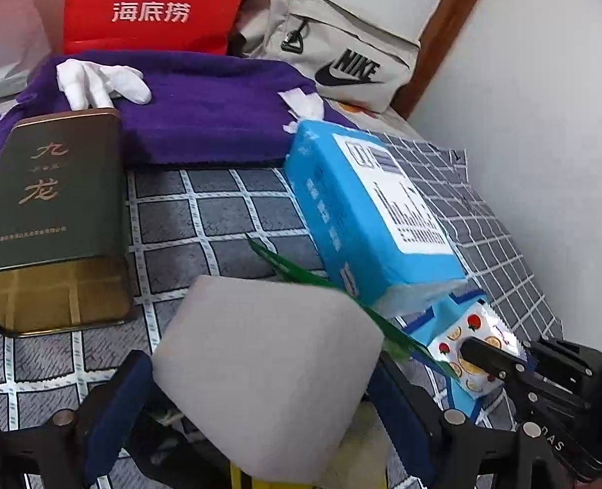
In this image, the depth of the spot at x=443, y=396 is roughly 19.1 cm.
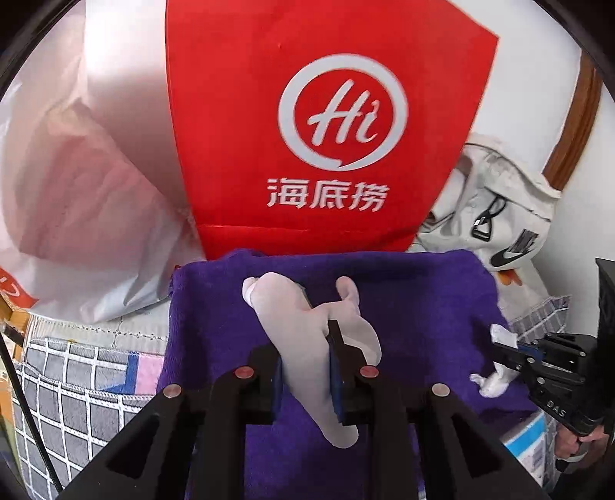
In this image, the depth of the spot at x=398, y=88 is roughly 10.9 cm.
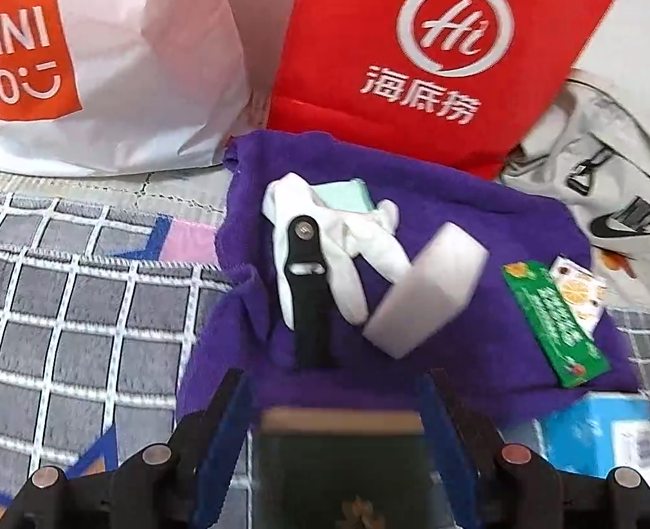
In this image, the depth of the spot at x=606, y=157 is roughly 32.8 cm.
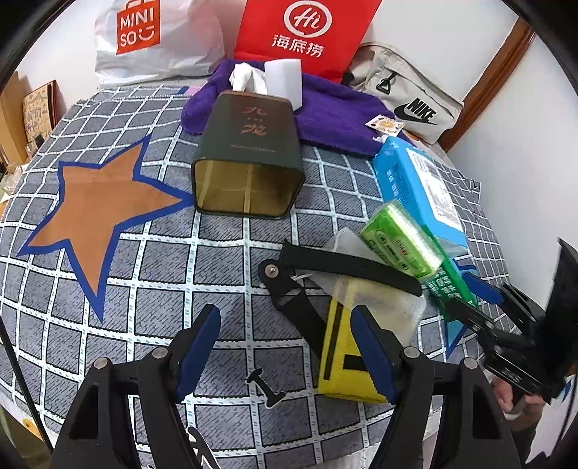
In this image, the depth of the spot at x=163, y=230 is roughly 15.8 cm.
